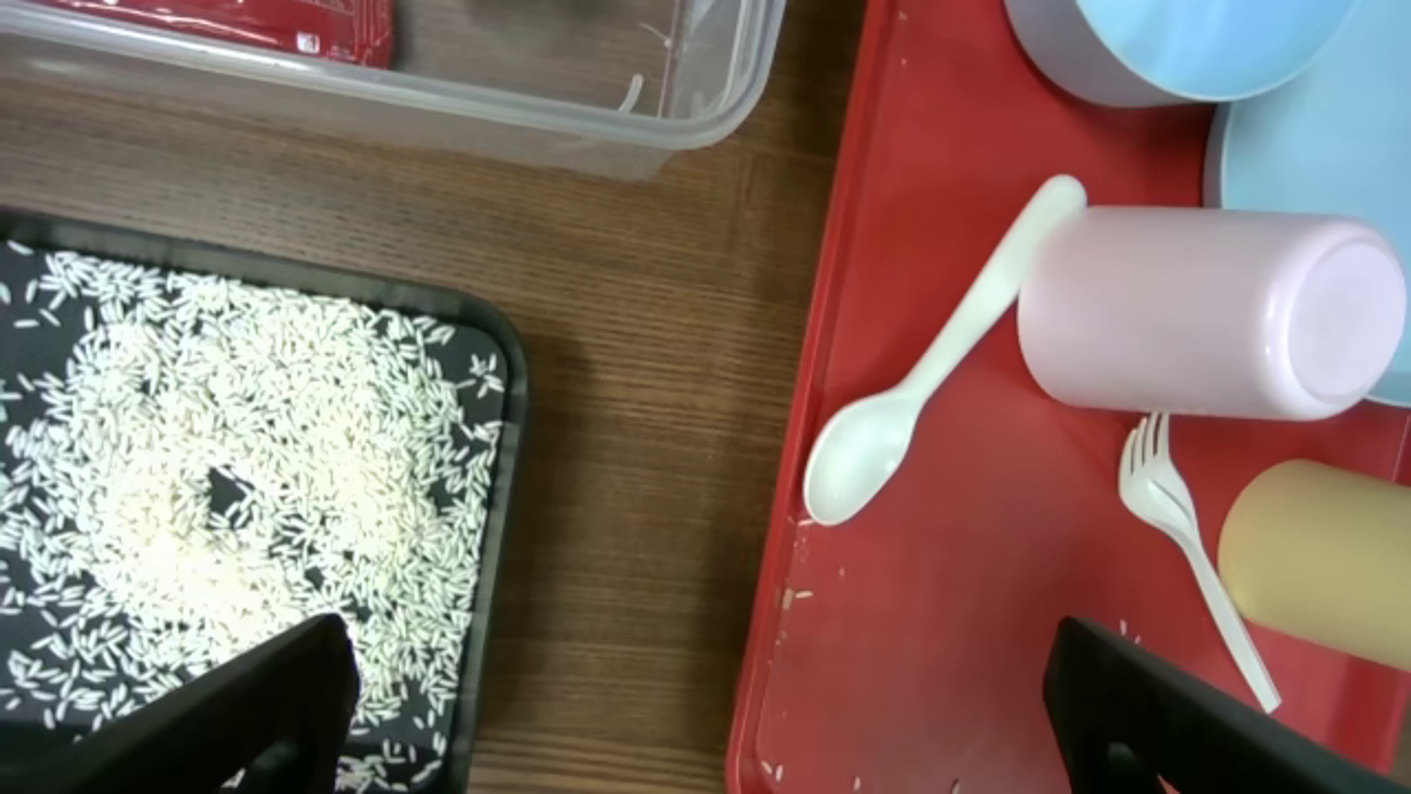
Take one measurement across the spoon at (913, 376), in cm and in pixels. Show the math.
Real size: about 15.5 cm
Edge pixels: (812, 512), (1063, 177)
Apparent size = sqrt((1063 - 812)^2 + (512 - 177)^2) = 419 px
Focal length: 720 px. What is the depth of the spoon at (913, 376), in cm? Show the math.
Distance = focal length * real size / apparent size = 720 * 15.5 / 419 = 26.6 cm
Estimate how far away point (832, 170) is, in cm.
26.0
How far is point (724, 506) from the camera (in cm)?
26.4
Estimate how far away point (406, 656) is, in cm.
24.3
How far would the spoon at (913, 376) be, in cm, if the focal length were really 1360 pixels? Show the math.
Distance = focal length * real size / apparent size = 1360 * 15.5 / 419 = 50.3 cm
